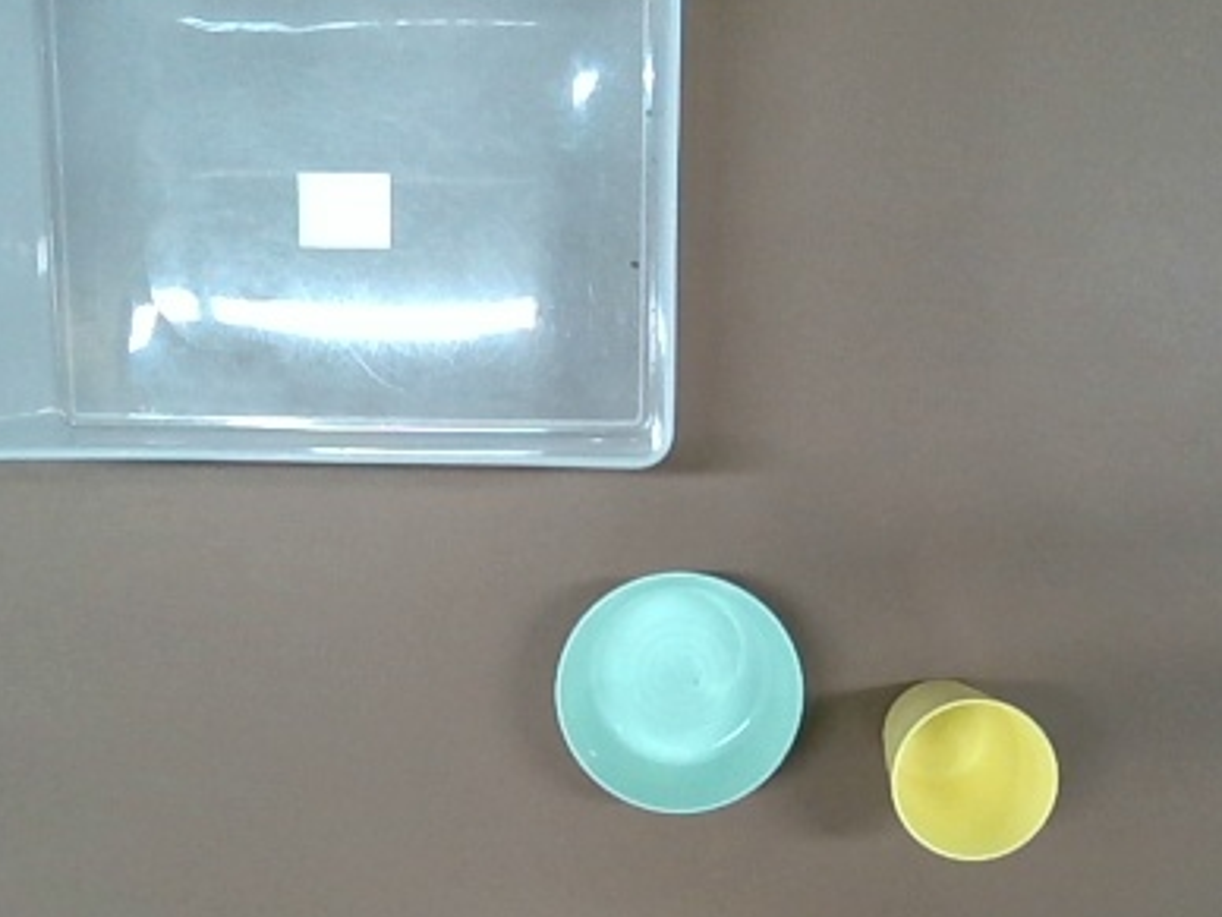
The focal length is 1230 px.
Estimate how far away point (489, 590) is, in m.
0.628
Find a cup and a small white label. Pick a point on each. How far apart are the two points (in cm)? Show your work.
Cup: at (971, 761), depth: about 63.7 cm
Small white label: at (341, 203), depth: about 60.0 cm
Gap across the image: about 42.4 cm
Depth gap = 63.7 - 60.0 = 3.7 cm
Total distance = sqrt(gap across the image^2 + depth gap^2) = sqrt(42.4^2 + 3.7^2) = 42.6 cm
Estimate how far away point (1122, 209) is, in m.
0.602
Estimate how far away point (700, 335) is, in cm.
60.9
